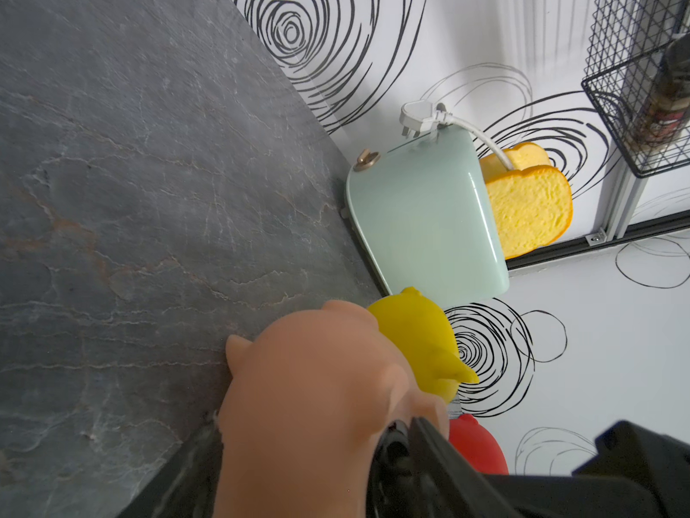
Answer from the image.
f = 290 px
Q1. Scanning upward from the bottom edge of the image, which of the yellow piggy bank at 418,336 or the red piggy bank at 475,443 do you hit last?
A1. The yellow piggy bank

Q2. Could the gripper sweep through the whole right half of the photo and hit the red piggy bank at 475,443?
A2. Yes

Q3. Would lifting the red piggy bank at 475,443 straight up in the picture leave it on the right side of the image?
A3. Yes

